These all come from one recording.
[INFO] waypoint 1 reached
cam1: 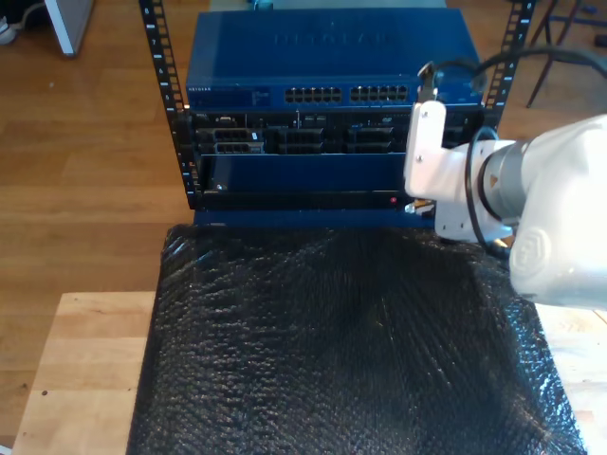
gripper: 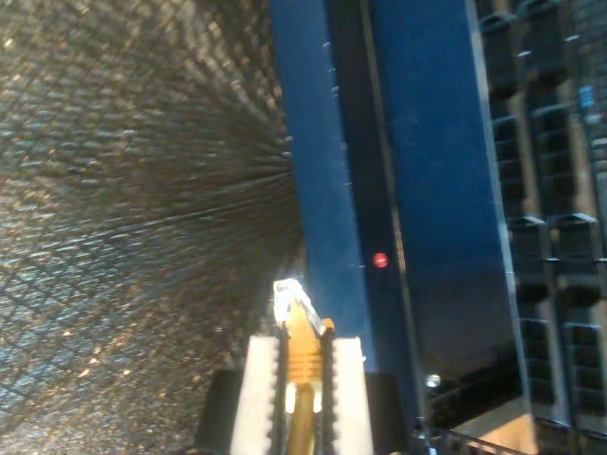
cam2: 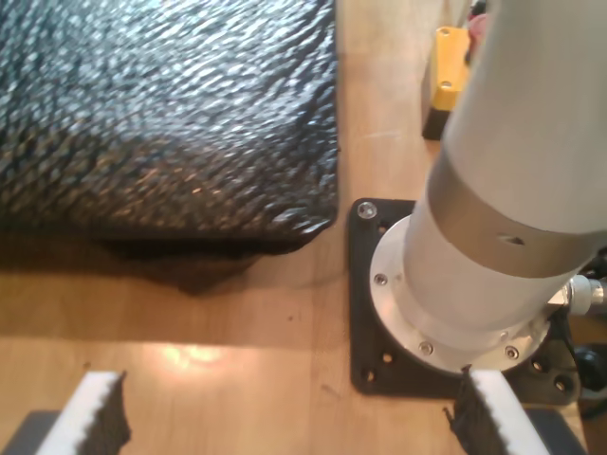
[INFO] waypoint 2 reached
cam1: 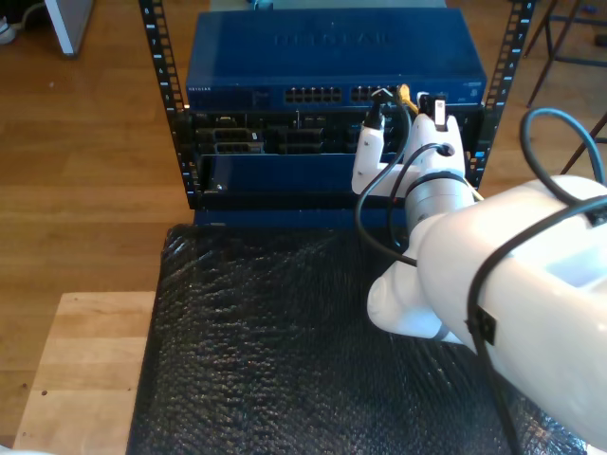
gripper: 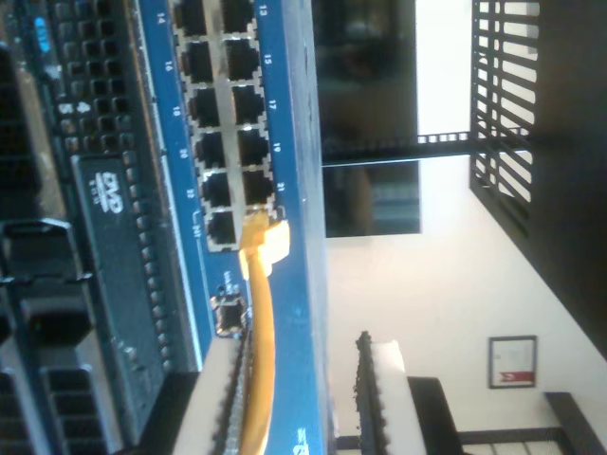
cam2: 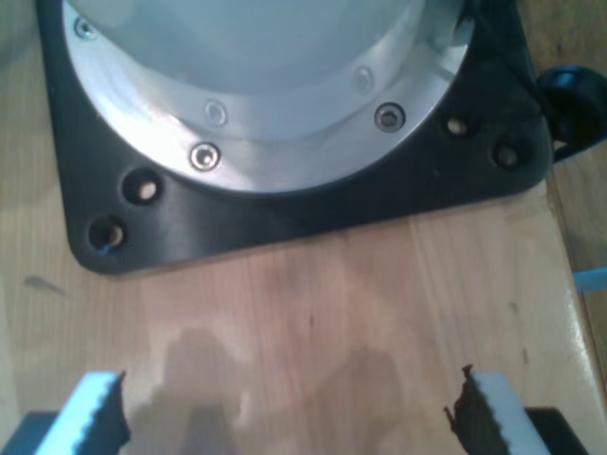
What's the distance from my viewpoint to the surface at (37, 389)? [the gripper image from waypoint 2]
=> 21.0 centimeters
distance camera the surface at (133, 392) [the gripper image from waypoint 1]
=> 30.0 centimeters
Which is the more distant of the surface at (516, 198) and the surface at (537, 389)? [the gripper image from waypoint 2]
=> the surface at (537, 389)
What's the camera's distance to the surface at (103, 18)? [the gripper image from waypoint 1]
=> 29.9 centimeters
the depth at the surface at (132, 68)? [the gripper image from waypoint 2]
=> 17.6 centimeters
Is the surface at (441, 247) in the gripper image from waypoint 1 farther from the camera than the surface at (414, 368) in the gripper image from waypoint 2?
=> no
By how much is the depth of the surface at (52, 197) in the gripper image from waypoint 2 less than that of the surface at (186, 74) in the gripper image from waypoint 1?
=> 14.1 centimeters
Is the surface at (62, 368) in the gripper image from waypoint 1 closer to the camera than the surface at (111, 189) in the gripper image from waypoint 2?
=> no
